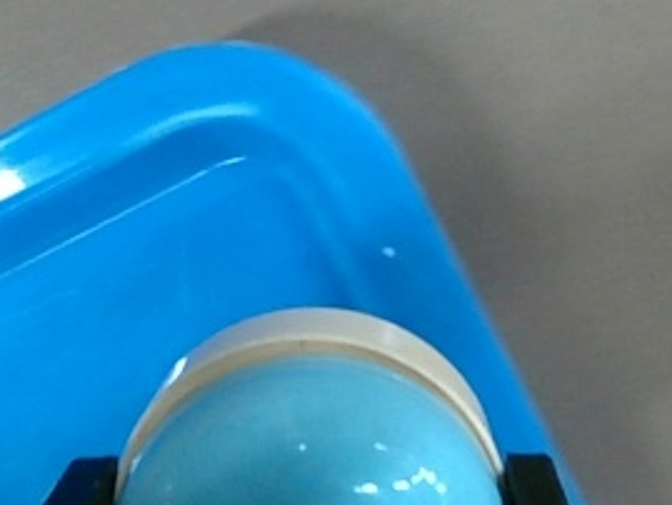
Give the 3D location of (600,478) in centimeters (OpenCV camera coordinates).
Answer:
(5.9, 5.0, 21.8)

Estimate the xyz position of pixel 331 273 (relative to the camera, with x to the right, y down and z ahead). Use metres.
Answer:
(-0.001, 0.004, 0.207)

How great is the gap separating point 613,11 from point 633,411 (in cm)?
8.7

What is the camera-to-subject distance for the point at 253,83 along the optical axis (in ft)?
0.563

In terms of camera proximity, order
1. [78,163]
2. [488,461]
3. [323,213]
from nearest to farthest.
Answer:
[488,461] < [78,163] < [323,213]

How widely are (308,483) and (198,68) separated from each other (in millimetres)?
79

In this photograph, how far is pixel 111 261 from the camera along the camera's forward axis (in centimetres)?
21.2

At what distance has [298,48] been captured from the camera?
20.2 cm

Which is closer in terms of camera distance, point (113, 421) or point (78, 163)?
point (78, 163)

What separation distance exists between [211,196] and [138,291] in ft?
0.087

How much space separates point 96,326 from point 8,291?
0.021m

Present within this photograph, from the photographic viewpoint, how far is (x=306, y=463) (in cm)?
12.7

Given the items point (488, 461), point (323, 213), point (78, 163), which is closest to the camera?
point (488, 461)

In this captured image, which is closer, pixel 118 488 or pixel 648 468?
pixel 118 488

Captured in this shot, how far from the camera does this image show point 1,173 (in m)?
0.177

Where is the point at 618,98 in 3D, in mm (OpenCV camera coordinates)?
(59, -32, 199)

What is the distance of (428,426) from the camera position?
0.438 feet

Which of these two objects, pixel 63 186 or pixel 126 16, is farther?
pixel 126 16

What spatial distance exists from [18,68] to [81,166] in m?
0.045

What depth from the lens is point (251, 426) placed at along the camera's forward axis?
0.130m

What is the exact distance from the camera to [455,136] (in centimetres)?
20.3

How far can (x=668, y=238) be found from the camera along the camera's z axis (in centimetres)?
20.5

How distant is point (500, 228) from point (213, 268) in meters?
0.062
